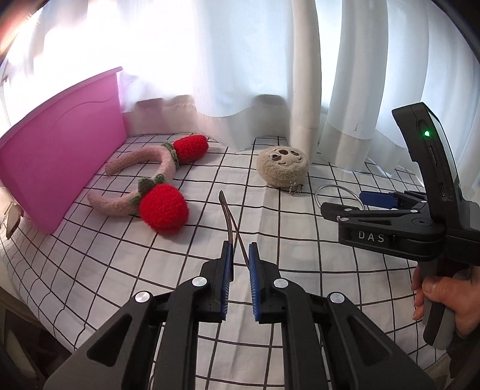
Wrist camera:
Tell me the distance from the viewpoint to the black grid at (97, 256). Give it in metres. Roughly 0.173 metres from the viewpoint.
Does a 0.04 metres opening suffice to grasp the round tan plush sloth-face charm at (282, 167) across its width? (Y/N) N
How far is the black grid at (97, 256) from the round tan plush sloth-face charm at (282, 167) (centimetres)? I get 26.9 centimetres.
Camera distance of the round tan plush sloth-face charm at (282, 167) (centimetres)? I'd say 23.1 centimetres.
